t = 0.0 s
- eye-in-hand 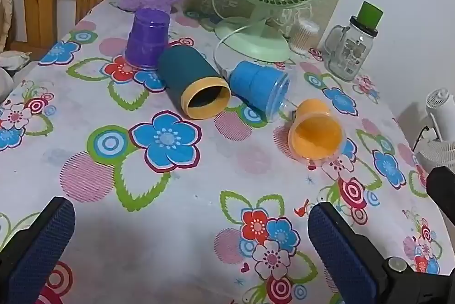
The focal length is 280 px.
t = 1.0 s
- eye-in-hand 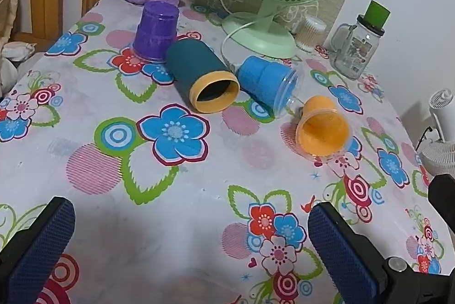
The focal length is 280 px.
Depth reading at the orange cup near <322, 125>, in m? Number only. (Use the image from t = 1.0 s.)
0.368
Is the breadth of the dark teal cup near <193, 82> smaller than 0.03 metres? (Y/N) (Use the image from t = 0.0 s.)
N
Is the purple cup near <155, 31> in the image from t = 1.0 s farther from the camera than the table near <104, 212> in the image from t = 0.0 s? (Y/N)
Y
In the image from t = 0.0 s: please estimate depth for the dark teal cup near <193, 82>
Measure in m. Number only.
0.340
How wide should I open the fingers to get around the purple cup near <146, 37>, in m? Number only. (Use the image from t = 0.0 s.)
0.059
